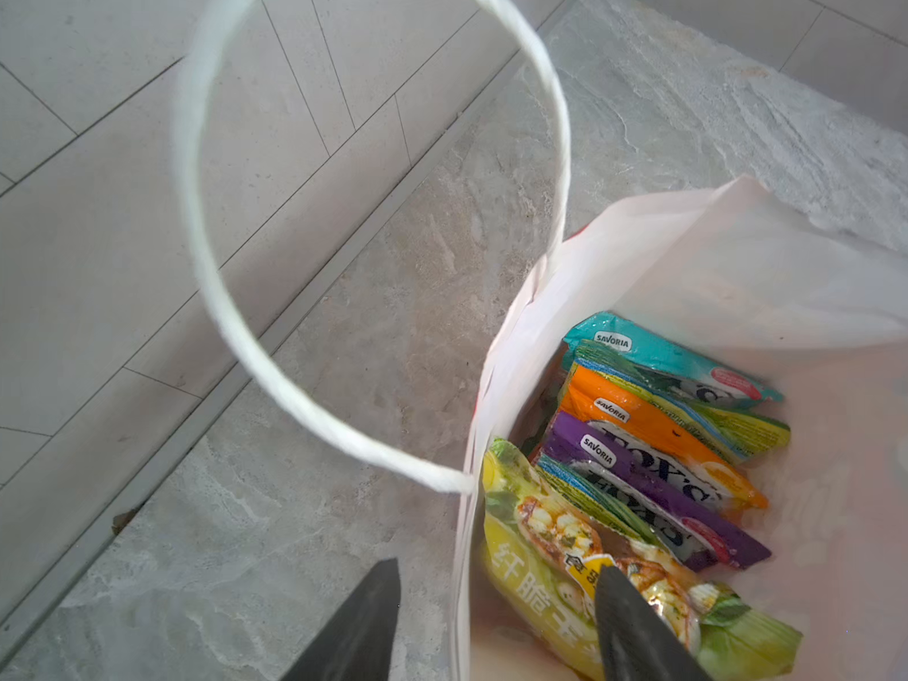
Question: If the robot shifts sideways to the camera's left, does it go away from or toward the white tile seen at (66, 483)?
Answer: Toward.

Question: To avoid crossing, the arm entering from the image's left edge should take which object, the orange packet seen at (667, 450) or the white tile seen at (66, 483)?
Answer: The white tile.

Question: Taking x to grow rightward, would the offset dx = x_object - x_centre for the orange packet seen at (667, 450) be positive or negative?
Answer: Positive.

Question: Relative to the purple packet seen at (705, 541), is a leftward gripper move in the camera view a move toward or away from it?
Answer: Away from.

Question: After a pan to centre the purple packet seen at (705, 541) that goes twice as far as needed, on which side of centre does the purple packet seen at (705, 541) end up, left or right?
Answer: Left.

